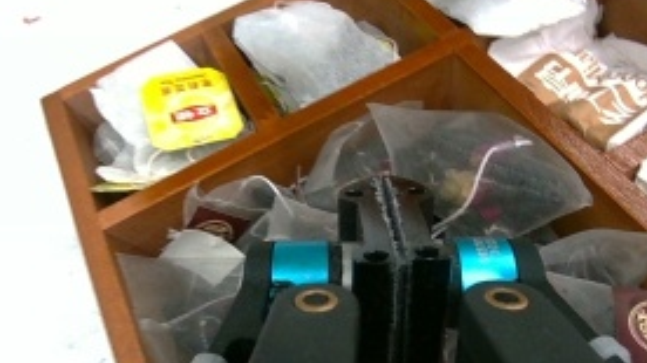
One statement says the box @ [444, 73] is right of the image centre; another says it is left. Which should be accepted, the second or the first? The first.
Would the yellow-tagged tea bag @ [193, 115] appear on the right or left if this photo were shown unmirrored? Left.
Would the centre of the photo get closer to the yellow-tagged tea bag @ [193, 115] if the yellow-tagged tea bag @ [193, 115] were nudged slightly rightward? Yes.
